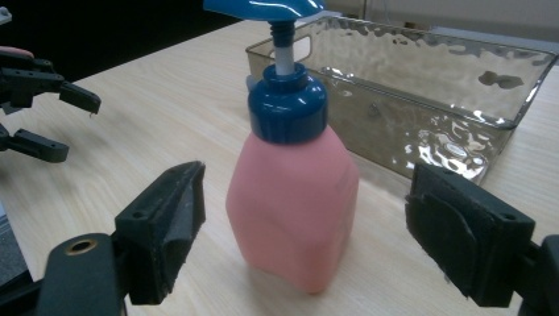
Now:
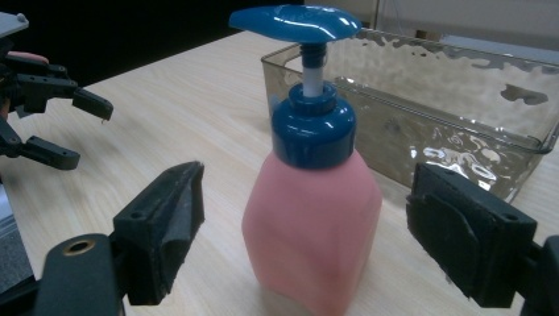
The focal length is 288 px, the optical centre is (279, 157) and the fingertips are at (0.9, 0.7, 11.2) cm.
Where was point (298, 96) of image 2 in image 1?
[271, 75]
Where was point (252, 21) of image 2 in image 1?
[225, 4]
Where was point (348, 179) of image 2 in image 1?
[322, 154]
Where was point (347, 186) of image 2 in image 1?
[321, 160]
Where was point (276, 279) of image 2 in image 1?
[261, 258]
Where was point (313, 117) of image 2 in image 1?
[287, 94]
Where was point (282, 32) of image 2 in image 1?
[252, 12]
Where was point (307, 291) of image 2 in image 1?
[290, 267]
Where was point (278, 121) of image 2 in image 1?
[255, 100]
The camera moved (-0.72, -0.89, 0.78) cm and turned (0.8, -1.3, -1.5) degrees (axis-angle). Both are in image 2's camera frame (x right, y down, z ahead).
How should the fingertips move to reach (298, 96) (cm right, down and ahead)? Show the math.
In image 1: (271, 75)
Lens distortion: small
Corrected for the turn = (271, 75) rotated by (-0.8, 1.3, 1.5) degrees = (280, 79)
Shift in x = 280 − 298 = -18 px
Pixels from centre = 280 − 279 = 1 px
Depth = (focal length × move right − pixels from centre × move ahead) ÷ shift = (288 × (-0.72) − 1 × 0.78) ÷ (-18) = (-207.36 − 0.78) ÷ (-18) = -208.14 ÷ (-18) = 11.6 cm
Right of the camera = (x − centre x) × depth ÷ focal length = (298 − 279) × 11.6 ÷ 288 = 0.8 cm
Down from the camera = (y − centre y) × depth ÷ focal length = (96 − 157) × 11.6 ÷ 288 = -2.5 cm
From the fingertips = (right, down, depth) − fingertips = (0.8, -2.5, 11.6) − (0.9, 0.7, 11.2) = (-0.1, -3.2, 0.4) cm
If I closed now, would that point be between the fingertips? no
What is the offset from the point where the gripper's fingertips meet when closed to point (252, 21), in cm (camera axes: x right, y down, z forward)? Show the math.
In image 1: (225, 4)
Lens distortion: small
Corrected for the turn = (225, 4) rotated by (-0.8, 1.3, 1.5) degrees = (236, 8)
Shift in x = 236 − 252 = -16 px
Pixels from centre = 236 − 279 = -43 px
Depth = (focal length × move right − pixels from centre × move ahead) ÷ shift = (288 × (-0.72) − (-43) × 0.78) ÷ (-16) = (-207.36 − (-33.54)) ÷ (-16) = -173.82 ÷ (-16) = 10.9 cm
Right of the camera = (x − centre x) × depth ÷ focal length = (252 − 279) × 10.9 ÷ 288 = -1.0 cm
Down from the camera = (y − centre y) × depth ÷ focal length = (21 − 157) × 10.9 ÷ 288 = -5.1 cm
From the fingertips = (right, down, depth) − fingertips = (-1.0, -5.1, 10.9) − (0.9, 0.7, 11.2) = (-1.9, -5.8, -0.3) cm
If I closed now, would that point be between the fingertips? no
